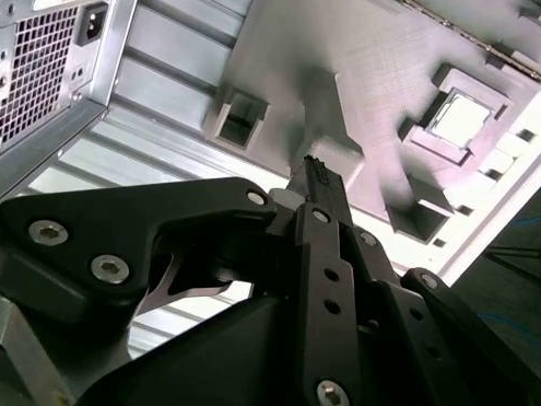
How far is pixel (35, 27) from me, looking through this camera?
21.6 cm
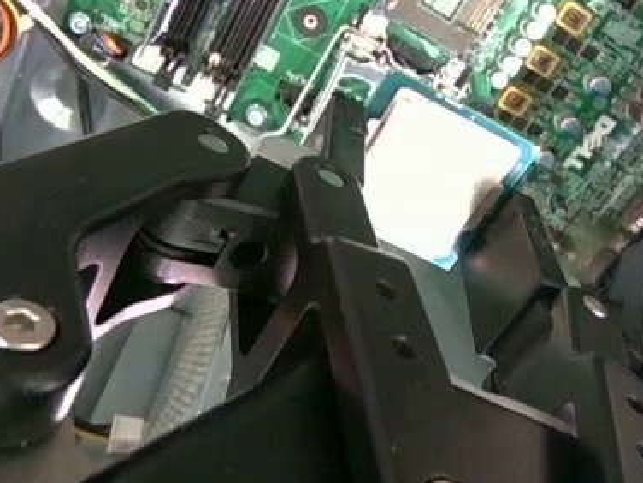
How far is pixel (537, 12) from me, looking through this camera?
23.7 cm
